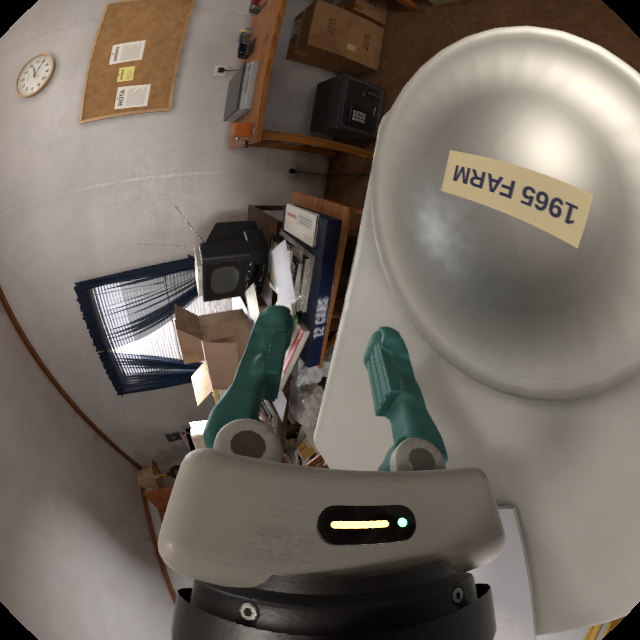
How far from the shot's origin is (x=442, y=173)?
102mm

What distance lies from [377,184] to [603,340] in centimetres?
14.5

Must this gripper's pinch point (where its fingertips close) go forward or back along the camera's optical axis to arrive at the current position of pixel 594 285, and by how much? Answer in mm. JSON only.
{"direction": "back", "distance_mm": 69}

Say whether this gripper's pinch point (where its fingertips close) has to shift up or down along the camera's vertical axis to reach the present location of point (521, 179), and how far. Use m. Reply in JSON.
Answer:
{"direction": "up", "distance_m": 0.064}

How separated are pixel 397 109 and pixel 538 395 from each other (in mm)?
165

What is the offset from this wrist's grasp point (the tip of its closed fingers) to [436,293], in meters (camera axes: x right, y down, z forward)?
(0.056, -0.022, 0.001)

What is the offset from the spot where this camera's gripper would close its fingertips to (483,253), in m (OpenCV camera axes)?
(0.067, -0.037, -0.028)

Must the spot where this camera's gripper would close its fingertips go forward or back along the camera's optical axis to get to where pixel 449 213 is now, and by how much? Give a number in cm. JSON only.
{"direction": "back", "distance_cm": 1.8}

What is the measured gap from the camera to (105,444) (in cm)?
184.4

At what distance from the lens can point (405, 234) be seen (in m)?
0.13

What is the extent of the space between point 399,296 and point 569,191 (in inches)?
4.24

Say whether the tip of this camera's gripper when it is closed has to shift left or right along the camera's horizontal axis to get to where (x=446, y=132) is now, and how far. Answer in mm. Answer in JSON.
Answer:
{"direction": "right", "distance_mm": 57}

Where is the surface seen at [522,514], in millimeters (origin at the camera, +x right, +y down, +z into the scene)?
(123, 118, 88)

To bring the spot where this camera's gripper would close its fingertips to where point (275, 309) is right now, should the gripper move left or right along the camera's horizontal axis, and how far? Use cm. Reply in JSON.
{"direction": "left", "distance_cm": 2.4}

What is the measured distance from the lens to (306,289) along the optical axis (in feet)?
2.91

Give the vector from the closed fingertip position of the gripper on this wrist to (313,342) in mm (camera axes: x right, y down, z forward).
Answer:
(-29, 76, 836)

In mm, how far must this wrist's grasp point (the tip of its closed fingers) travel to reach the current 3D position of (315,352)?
878

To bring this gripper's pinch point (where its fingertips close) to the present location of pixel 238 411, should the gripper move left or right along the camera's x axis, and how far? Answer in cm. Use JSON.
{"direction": "left", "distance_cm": 2.9}

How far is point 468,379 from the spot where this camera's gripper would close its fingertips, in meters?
0.08

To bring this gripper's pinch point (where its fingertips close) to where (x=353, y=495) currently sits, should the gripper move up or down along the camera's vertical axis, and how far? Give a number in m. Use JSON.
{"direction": "down", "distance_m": 0.025}
